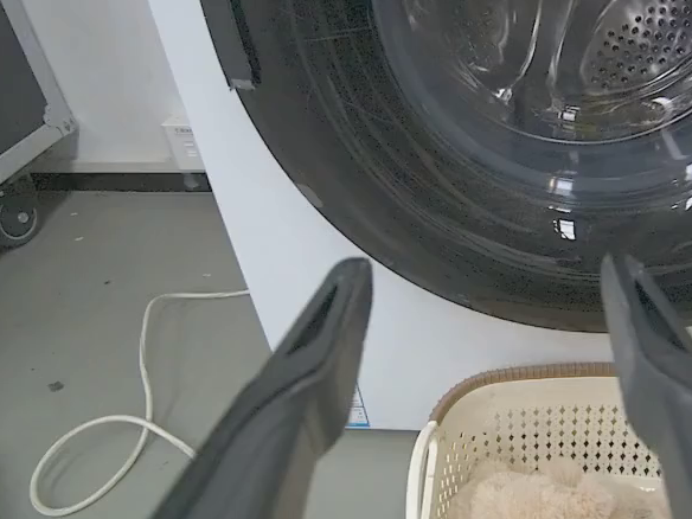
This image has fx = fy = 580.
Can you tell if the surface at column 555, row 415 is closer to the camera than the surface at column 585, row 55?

no

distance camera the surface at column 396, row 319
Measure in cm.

approximately 54.0cm

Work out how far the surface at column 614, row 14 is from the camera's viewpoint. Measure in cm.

approximately 36.1cm

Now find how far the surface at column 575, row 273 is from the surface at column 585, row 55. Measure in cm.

approximately 16.0cm

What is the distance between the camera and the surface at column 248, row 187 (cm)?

approximately 49.1cm

